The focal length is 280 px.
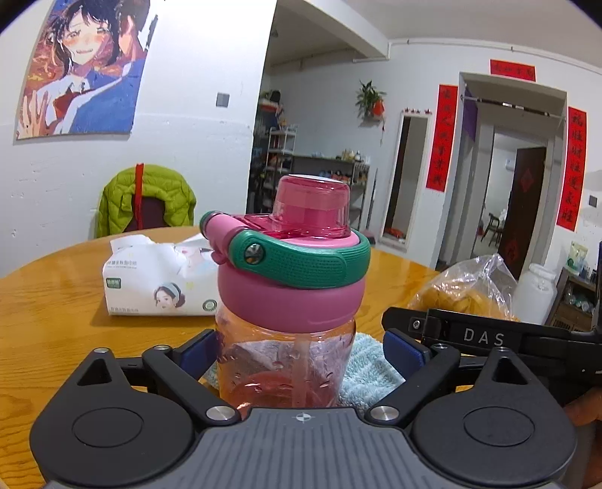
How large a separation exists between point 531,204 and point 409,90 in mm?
2389

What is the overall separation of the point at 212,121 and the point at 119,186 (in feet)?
2.310

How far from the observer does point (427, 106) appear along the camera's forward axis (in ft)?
7.462

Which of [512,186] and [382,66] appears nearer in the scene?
[382,66]

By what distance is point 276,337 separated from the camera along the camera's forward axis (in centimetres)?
10.7

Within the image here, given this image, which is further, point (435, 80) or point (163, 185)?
point (435, 80)

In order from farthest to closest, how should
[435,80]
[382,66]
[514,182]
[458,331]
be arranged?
[514,182], [382,66], [435,80], [458,331]

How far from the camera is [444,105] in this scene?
7.081ft

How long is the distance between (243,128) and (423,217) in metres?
1.875

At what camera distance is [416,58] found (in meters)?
2.176

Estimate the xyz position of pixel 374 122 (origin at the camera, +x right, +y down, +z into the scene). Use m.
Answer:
(0.742, -1.506, 2.696)

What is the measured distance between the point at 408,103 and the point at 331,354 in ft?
9.853

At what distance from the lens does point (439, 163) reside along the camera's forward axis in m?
2.347

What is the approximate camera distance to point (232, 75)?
4.686 ft

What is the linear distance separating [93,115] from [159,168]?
0.493m

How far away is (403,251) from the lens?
286.8 centimetres

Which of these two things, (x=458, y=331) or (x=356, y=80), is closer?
(x=458, y=331)

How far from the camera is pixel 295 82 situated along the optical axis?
3.263m

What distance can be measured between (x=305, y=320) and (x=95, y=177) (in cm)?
152.6

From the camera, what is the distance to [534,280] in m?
1.600

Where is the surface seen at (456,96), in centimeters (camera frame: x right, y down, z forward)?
(145.4, -159.7, 205.1)

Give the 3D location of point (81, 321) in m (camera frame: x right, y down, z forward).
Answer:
(-0.281, 0.074, 0.265)

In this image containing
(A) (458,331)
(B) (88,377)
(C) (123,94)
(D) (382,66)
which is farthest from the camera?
(D) (382,66)
